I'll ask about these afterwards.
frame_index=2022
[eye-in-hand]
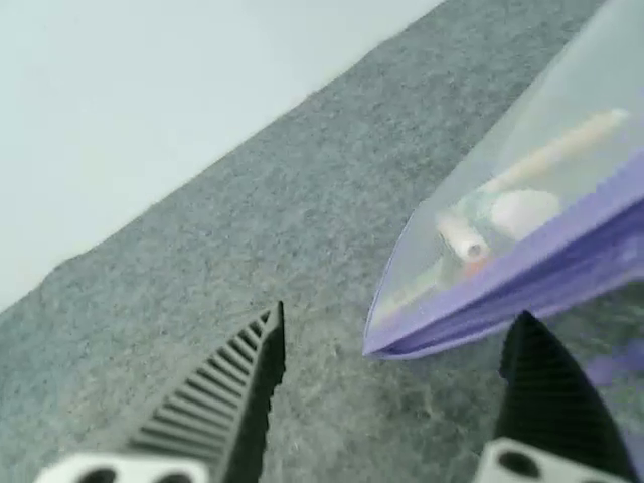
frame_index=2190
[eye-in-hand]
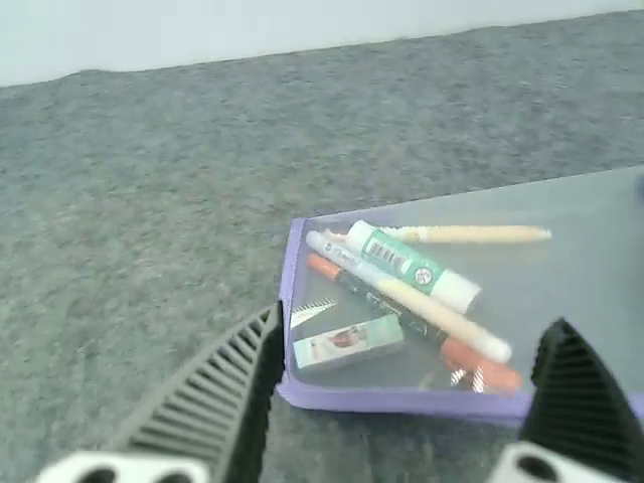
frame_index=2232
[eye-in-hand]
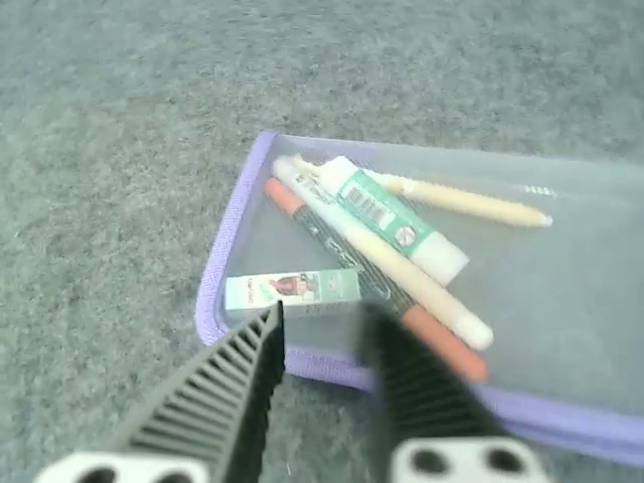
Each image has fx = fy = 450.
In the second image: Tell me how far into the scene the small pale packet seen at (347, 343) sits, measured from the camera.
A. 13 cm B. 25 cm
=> B
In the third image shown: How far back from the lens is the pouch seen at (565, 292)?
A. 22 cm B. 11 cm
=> A
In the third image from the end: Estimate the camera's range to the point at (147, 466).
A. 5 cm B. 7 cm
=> B
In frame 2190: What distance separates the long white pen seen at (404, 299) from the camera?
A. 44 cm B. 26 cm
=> B
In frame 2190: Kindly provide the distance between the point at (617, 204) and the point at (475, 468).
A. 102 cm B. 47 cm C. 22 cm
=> C
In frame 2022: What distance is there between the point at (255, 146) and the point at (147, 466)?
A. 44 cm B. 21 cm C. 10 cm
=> A
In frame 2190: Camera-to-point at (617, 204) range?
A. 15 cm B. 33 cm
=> B
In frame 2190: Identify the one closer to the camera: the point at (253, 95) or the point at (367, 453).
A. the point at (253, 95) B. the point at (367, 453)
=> B
